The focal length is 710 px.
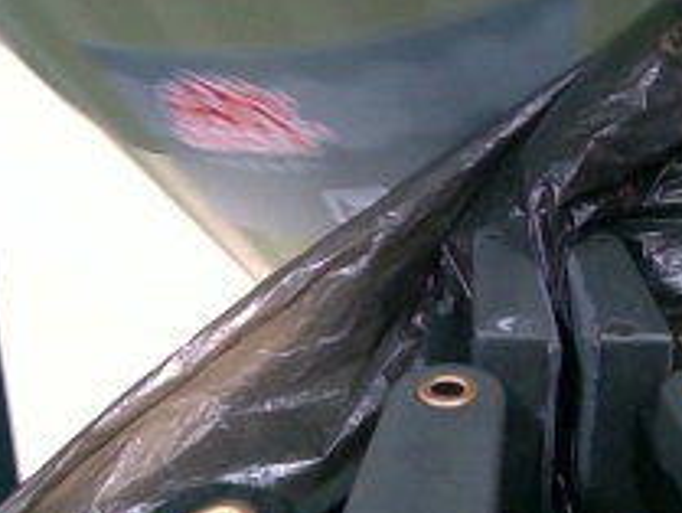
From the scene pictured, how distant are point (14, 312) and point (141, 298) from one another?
0.045 meters

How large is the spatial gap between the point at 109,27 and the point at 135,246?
0.160m

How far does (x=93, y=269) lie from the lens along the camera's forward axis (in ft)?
0.857

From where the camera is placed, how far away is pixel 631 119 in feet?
0.303

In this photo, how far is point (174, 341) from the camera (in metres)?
0.233

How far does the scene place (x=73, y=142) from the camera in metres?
0.302

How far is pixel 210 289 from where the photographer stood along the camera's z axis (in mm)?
241

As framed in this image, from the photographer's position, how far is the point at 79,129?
1.003 feet

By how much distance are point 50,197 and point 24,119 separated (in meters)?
0.051

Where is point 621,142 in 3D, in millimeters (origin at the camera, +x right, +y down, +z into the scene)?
(39, -16, 93)

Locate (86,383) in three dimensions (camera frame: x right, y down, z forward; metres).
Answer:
(-0.075, 0.038, 0.235)

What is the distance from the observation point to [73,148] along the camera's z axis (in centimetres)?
30.0

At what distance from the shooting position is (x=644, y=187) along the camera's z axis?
9.7cm

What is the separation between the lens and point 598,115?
0.301 ft

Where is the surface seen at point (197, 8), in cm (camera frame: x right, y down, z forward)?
(-2.0, -3.5, 10.3)
